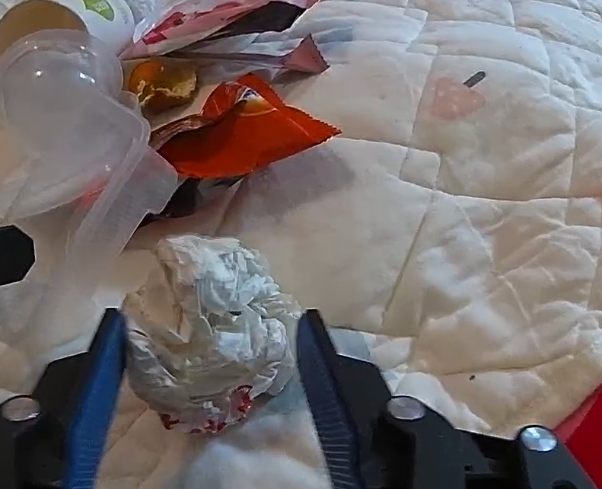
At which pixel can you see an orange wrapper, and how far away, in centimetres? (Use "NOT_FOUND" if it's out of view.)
(247, 135), 16.8 centimeters

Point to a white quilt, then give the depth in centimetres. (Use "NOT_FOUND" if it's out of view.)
(474, 158), 18.8 centimeters

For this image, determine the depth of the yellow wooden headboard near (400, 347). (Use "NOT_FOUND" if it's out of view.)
NOT_FOUND

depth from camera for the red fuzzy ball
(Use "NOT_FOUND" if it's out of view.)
NOT_FOUND

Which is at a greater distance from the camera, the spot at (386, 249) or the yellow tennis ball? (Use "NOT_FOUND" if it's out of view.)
NOT_FOUND

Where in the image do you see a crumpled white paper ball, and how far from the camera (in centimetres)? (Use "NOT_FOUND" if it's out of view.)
(208, 325), 11.0 centimeters

